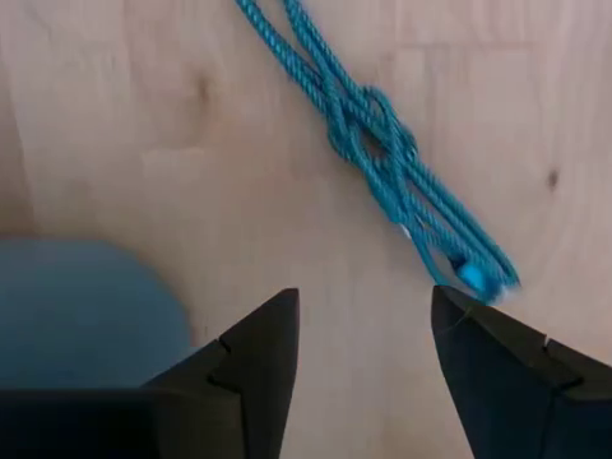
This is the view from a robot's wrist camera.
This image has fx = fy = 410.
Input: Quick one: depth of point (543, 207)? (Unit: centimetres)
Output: 15 centimetres.
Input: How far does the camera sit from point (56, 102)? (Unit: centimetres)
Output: 16 centimetres.
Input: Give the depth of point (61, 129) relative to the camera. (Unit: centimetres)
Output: 16 centimetres.
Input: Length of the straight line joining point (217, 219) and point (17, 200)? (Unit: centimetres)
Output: 8 centimetres.
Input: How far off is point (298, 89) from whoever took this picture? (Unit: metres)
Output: 0.15 metres.
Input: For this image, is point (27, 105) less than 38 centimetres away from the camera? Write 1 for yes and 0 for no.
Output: 1
